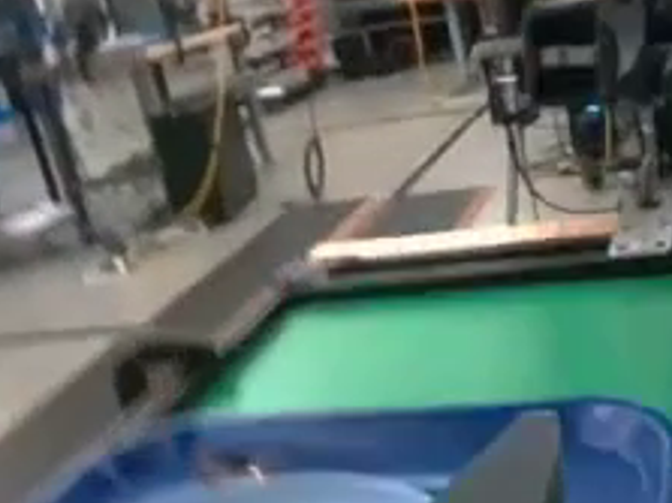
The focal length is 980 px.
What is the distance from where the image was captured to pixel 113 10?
16.676ft

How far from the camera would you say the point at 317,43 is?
5.101 metres

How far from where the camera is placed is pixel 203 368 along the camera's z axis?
0.725m

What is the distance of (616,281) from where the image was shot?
69.4 centimetres

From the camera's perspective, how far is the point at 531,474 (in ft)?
0.278

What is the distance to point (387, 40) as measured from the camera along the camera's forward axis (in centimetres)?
505.5
